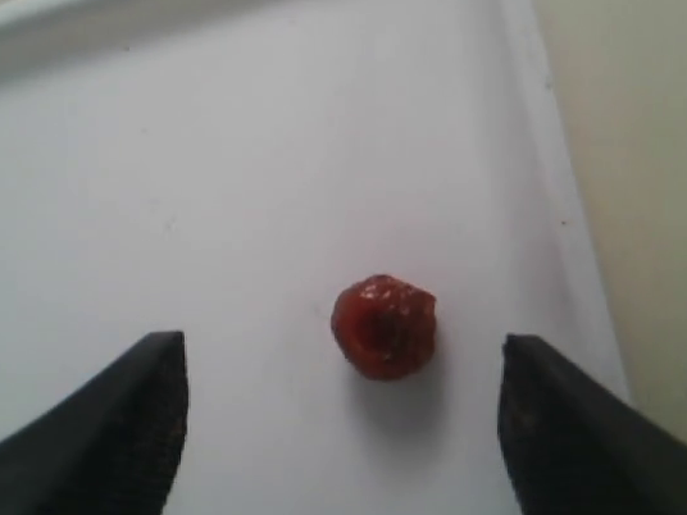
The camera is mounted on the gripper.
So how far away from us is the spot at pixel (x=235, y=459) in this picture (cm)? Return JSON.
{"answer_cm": 17.7}
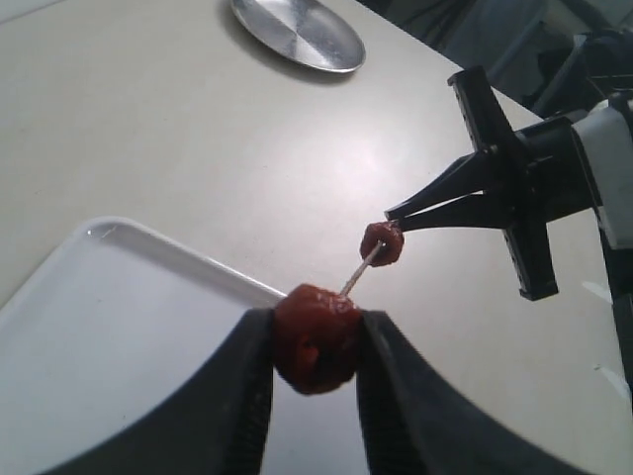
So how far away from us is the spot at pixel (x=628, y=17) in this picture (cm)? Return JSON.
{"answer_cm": 160.7}
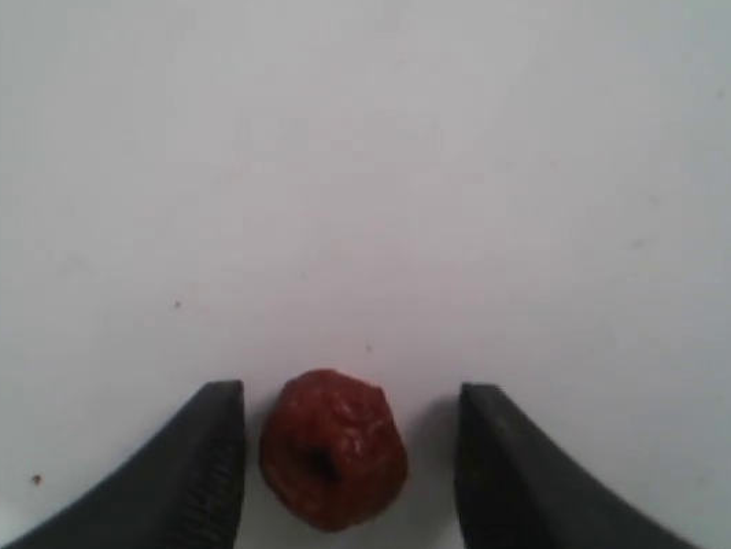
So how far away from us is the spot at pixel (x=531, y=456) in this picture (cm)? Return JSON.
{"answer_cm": 9.2}
